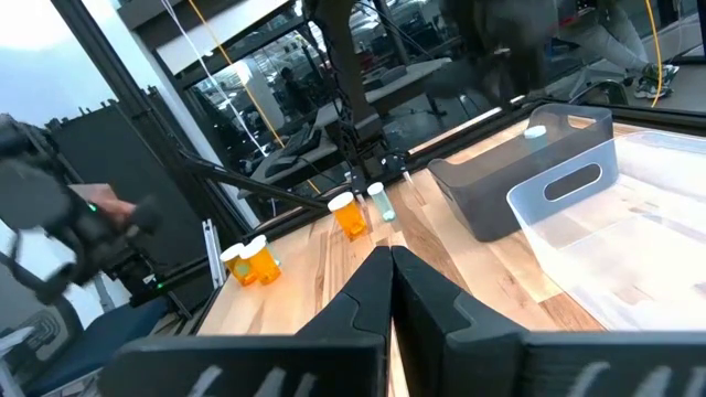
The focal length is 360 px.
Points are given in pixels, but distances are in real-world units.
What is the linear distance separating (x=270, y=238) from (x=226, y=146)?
318.7 centimetres

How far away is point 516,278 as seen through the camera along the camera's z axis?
0.344 metres

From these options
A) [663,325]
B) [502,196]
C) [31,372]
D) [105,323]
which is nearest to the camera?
[663,325]

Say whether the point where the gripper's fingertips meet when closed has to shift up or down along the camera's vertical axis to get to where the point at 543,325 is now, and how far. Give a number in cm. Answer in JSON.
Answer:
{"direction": "down", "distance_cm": 8.4}

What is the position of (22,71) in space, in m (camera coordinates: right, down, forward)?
(-2.401, -0.893, 2.511)

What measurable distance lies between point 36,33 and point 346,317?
12.223 ft

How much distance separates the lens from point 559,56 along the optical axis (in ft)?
9.760

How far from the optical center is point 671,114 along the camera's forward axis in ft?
1.471

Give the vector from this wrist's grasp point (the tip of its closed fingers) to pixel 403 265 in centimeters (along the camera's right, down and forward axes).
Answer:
(0.0, -0.2, -2.0)

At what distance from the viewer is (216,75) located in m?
3.425

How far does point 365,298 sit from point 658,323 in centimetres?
27.2

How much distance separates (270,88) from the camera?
3508 mm

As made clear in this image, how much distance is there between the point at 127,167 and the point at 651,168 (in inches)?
122.38

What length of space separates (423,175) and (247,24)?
3174 mm

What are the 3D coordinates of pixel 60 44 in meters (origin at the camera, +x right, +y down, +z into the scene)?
(-2.329, -1.178, 2.733)

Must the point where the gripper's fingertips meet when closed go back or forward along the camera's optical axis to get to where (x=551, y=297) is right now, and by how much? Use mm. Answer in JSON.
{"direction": "forward", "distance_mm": 195}

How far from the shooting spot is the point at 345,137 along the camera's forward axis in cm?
72.2

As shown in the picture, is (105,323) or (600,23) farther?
(600,23)

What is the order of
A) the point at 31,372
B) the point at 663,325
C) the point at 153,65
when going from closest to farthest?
the point at 663,325, the point at 31,372, the point at 153,65

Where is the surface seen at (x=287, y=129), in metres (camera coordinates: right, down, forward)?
(-0.755, -0.690, 3.640)

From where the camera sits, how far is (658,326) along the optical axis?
23.9 centimetres

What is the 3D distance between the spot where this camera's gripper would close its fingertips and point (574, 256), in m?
0.297

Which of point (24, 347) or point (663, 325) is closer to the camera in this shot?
point (663, 325)

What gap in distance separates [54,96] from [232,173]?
2.845 m

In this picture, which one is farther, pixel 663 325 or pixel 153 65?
pixel 153 65

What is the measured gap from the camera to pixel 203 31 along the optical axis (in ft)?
10.643

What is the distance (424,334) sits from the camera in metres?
0.068
